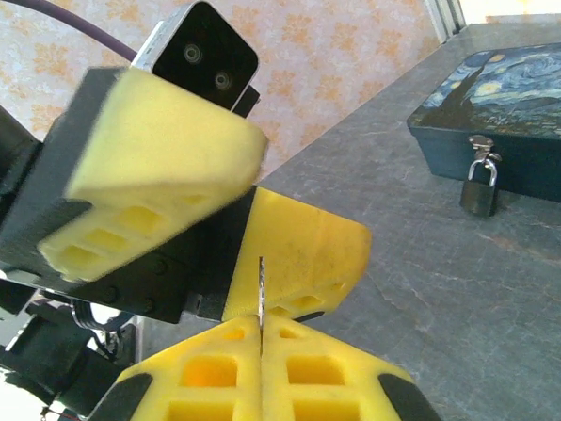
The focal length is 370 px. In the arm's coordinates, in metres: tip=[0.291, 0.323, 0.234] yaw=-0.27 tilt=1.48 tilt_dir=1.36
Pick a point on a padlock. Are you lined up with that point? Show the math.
Padlock: pixel (478, 191)
Where the gripper would land if it went straight down: (265, 333)
Error right in the image ≈ 0.114 m
Error up in the image ≈ 0.224 m
Image right, in the arm's axes = (cos(yaw), sin(yaw)) = (cos(-0.27), sin(-0.27)) = (0.964, -0.267)
Image up, in the arm's axes = (-sin(yaw), cos(yaw)) = (0.267, 0.964)
Move = error right * image right + error up * image up = 0.114 * (0.964, -0.267) + 0.224 * (0.267, 0.964) = (0.170, 0.185) m
Target = tip + move = (0.291, 0.323) + (0.170, 0.185) = (0.461, 0.508) m
Distance to move = sqrt(0.170^2 + 0.185^2) = 0.251 m
Lined up (within 0.02 m)? 0.251 >= 0.02, so no
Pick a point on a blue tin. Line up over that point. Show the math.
Blue tin: pixel (514, 104)
Where the gripper would land if it went straight down: (265, 333)
Error right in the image ≈ 0.171 m
Error up in the image ≈ 0.249 m
Image right, in the arm's axes = (cos(yaw), sin(yaw)) = (cos(-0.27), sin(-0.27)) = (0.964, -0.267)
Image up, in the arm's axes = (-sin(yaw), cos(yaw)) = (0.267, 0.964)
Move = error right * image right + error up * image up = 0.171 * (0.964, -0.267) + 0.249 * (0.267, 0.964) = (0.231, 0.194) m
Target = tip + move = (0.291, 0.323) + (0.231, 0.194) = (0.522, 0.517) m
Distance to move = sqrt(0.231^2 + 0.194^2) = 0.302 m
Lined up already (within 0.02 m)? 0.302 >= 0.02, so no
